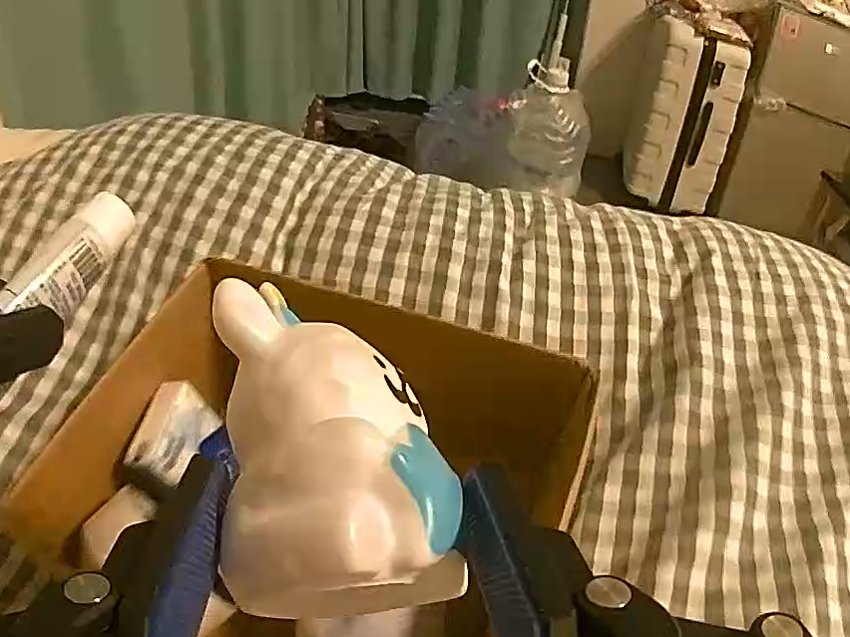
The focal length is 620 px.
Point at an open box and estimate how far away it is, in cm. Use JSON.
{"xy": [508, 372], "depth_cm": 30.0}
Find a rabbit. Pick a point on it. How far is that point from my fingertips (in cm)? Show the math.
Where the fingertips would meet: pixel (352, 482), depth ~ 12.9 cm
Rabbit: pixel (318, 442), depth ~ 10.0 cm
Ahead = object depth - fingertip depth = 10.0 - 12.9 = -2.9 cm
Right of the fingertips ~ -0.6 cm
Down from the fingertips ~ -1.5 cm
Distance = sqrt(ahead**2 + right**2 + down**2) = sqrt((-2.9)**2 + (-0.6)**2 + (-1.5)**2) = 3.3 cm
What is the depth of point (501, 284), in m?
0.399
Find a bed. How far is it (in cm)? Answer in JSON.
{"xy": [697, 342], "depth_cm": 34.6}
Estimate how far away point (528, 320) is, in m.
0.392
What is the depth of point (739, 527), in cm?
25.2
